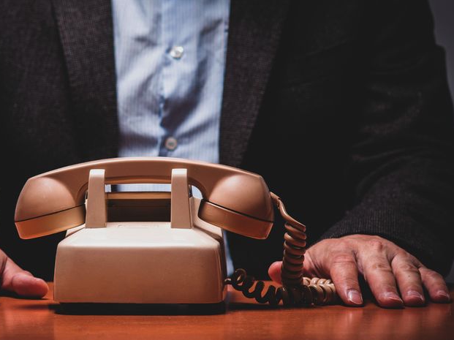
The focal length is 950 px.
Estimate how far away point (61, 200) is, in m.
0.840
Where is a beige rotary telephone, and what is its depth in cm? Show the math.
Location: (159, 234)
Endpoints: (14, 214), (333, 284)
Size in pixels = √((333 − 14)² + (284 − 214)²) = 327 px
Physical size ≈ 28.3 cm
Distance = focal length × physical size / size in pixels = 950 × 28.3 / 327 = 82.2 cm
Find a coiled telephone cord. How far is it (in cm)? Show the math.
Location: (289, 273)
Endpoints: (274, 194), (290, 305)
Size in pixels = √((290 − 274)² + (305 − 194)²) = 112 px
Physical size ≈ 10.2 cm
Distance = focal length × physical size / size in pixels = 950 × 10.2 / 112 = 86.5 cm
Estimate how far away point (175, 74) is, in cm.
119.3
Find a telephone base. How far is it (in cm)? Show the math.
Location: (141, 264)
Endpoints: (55, 267), (223, 262)
Size in pixels = √((223 − 55)² + (267 − 262)²) = 168 px
Physical size ≈ 13.8 cm
Distance = focal length × physical size / size in pixels = 950 × 13.8 / 168 = 78.0 cm
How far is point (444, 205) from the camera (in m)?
1.074
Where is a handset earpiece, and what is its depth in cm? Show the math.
Location: (214, 183)
Endpoints: (19, 197), (269, 192)
Size in pixels = √((269 − 19)² + (197 − 192)²) = 250 px
Physical size ≈ 21.9 cm
Distance = focal length × physical size / size in pixels = 950 × 21.9 / 250 = 83.2 cm
